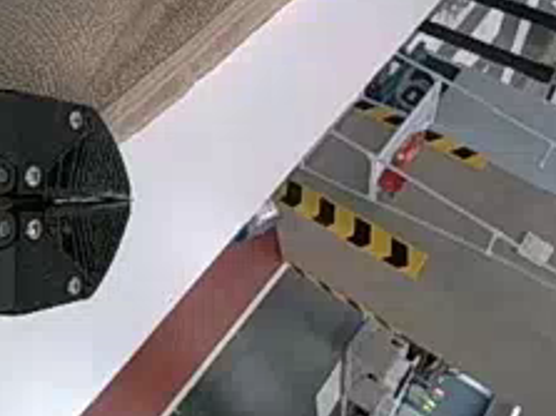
pixel column 435, row 387 camera range:
10.56 metres
distant one of pixel column 315, row 349, pixel column 502, row 215:
Pixel column 315, row 349
measured depth of pixel column 479, row 352:
2.45 metres
farther from camera (pixel column 410, row 272 vs pixel column 240, row 312):
Pixel column 240, row 312
estimated depth of pixel column 529, row 280:
2.15 metres
Distance (pixel column 240, row 312, pixel column 529, row 280):
1.64 metres
direct distance pixel column 502, row 215–pixel column 479, row 352:
0.65 metres
